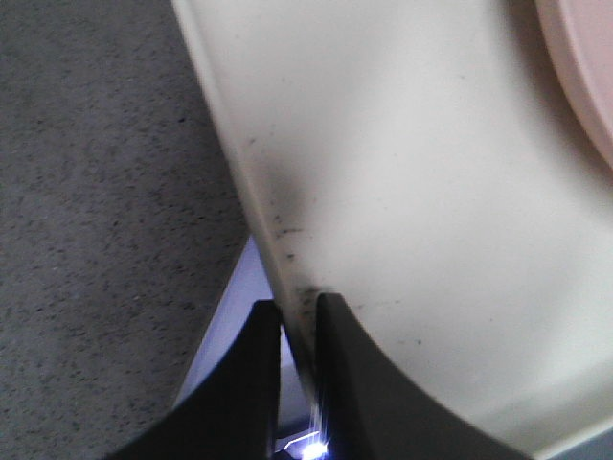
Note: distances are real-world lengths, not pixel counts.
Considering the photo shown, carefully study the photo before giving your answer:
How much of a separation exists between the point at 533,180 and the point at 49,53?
0.294 meters

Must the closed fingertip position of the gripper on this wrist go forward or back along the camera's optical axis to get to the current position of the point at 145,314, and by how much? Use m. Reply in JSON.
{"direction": "forward", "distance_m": 0.162}

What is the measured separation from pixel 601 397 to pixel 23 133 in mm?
311

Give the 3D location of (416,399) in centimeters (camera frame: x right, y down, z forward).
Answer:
(1.9, 3.0, 7.4)

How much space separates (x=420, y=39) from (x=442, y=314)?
2.88 inches

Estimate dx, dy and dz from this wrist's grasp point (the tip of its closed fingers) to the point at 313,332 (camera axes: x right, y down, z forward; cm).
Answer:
(0.5, 0.3, 0.7)

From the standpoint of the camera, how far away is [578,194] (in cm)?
12.4

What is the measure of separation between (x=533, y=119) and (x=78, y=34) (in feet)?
0.932

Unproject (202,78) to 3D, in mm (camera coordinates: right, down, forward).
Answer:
(-25, -35, 127)

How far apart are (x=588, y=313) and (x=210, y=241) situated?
0.212m

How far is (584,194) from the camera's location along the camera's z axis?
0.408ft

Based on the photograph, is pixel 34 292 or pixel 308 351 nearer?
pixel 308 351

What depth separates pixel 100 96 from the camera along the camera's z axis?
0.300m

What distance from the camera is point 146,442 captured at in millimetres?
61

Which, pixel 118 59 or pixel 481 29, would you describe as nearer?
pixel 481 29

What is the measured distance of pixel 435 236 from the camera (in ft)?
0.418

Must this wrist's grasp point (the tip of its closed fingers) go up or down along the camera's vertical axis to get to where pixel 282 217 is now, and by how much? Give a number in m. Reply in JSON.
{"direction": "up", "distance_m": 0.028}

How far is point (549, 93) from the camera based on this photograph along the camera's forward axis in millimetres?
121

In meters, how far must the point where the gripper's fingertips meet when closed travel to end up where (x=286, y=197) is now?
0.033

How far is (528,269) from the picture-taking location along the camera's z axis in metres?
0.127

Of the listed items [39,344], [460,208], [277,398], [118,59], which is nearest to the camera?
[277,398]

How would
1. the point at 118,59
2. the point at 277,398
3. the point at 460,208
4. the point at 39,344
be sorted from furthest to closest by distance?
the point at 118,59, the point at 39,344, the point at 460,208, the point at 277,398

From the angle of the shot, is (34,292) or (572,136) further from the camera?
(34,292)

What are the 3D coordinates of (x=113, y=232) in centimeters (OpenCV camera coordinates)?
(-11.0, 1.5, 28.8)

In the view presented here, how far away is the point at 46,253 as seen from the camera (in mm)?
281

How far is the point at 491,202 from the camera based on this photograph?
0.125m
